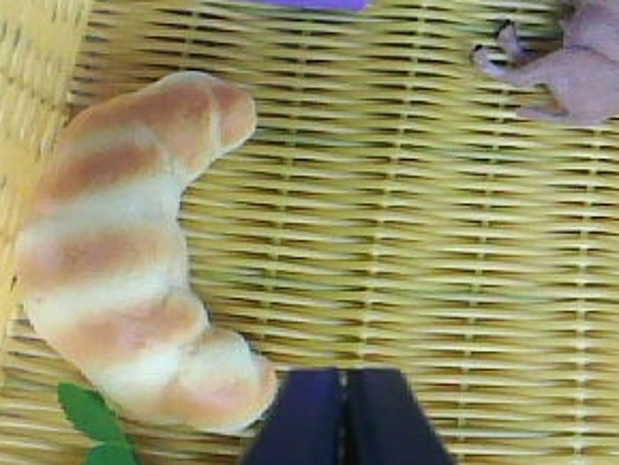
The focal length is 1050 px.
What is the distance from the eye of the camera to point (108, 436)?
0.312m

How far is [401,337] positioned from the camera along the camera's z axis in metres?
0.339

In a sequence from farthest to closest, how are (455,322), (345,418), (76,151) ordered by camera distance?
(455,322), (76,151), (345,418)

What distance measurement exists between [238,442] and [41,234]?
8.6cm

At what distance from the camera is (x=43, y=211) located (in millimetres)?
309

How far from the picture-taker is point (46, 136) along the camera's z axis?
33.8 cm

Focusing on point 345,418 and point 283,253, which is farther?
point 283,253

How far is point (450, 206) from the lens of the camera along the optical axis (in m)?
0.352

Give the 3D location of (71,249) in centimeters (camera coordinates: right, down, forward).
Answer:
(-6.7, 0.5, 30.1)

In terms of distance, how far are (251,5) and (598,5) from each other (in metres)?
0.117

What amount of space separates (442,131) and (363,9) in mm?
51

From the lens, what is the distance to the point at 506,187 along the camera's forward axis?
35.4 cm

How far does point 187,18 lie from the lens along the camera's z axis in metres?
0.358

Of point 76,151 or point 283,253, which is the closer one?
point 76,151

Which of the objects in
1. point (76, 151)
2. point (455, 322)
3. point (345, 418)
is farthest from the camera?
point (455, 322)

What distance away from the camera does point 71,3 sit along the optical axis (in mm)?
348

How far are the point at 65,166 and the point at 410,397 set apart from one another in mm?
226

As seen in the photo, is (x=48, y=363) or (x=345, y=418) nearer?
(x=345, y=418)

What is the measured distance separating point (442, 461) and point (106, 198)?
0.743 ft

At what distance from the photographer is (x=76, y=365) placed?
306 millimetres

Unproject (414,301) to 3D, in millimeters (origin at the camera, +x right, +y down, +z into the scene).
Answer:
(34, 22, 342)

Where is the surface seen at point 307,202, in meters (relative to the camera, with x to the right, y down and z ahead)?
(-0.001, -0.010, 0.347)

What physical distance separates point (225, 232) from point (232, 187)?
15mm
